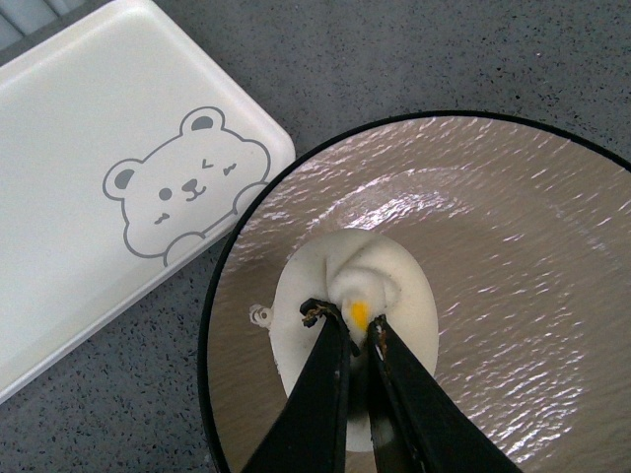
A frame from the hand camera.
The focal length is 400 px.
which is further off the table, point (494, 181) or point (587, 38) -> It's point (494, 181).
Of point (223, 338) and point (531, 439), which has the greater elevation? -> Point (223, 338) is higher.
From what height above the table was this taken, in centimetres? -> The camera is at 21.1 cm.
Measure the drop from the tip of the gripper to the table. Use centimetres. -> I'd estimate 10.9 cm.
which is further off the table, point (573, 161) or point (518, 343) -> It's point (573, 161).
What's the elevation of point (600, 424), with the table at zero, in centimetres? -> It's 2.7 cm up.
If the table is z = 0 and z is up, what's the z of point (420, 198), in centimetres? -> Its height is 2.9 cm.
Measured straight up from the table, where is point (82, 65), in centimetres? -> Its height is 0.0 cm.
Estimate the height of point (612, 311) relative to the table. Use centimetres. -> Its height is 2.8 cm.
